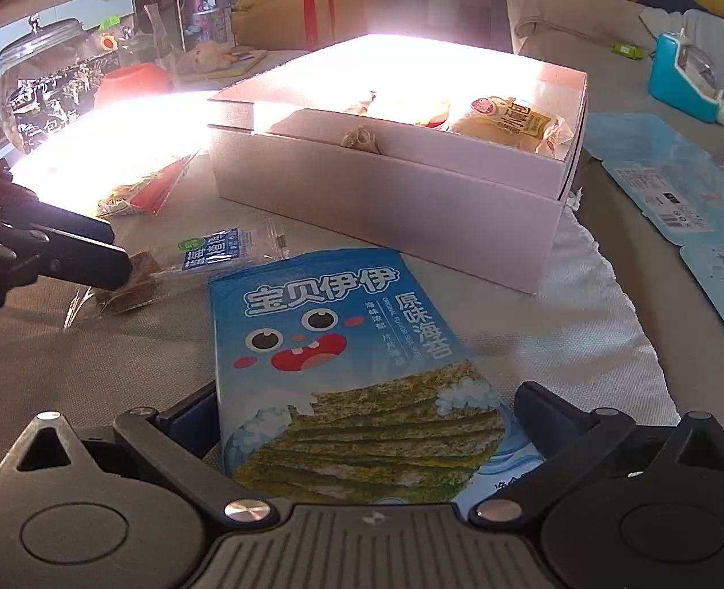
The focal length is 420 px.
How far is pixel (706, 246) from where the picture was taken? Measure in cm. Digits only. 32.3
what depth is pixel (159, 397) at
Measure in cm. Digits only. 14.6
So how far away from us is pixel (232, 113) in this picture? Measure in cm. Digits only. 20.7
